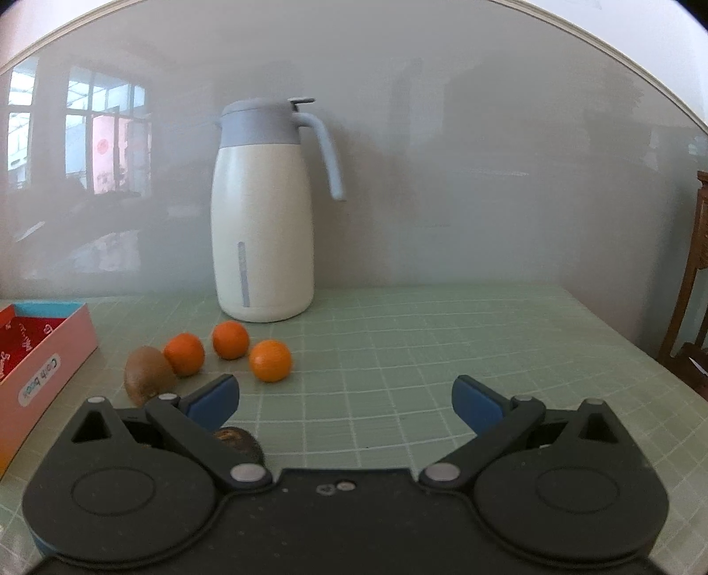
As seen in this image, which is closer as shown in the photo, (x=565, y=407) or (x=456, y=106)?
(x=565, y=407)

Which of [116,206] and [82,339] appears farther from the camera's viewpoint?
[116,206]

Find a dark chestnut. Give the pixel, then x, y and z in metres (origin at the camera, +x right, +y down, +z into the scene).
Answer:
(241, 442), at (-0.068, 0.092, 0.194)

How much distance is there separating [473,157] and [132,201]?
0.558m

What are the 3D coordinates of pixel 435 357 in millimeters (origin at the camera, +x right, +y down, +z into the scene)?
(94, 59, 339)

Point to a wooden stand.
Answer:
(687, 274)

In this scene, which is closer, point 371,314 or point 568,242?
point 371,314

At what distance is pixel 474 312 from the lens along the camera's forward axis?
1.431 feet

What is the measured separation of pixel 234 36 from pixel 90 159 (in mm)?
318

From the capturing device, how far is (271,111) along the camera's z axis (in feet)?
1.050

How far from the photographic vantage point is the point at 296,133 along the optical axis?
1.154ft

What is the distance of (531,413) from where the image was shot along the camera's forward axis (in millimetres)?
77

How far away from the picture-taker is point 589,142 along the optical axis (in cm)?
46.1

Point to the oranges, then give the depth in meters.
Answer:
(270,361), 0.283 meters

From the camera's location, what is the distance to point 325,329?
0.388 meters

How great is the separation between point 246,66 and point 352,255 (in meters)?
0.346

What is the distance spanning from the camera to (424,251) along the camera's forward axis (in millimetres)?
519

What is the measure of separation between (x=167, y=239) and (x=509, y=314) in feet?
1.759

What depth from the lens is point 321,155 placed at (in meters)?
0.445

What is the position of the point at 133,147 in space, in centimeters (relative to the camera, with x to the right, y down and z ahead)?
(-34.4, -24.9, 40.9)
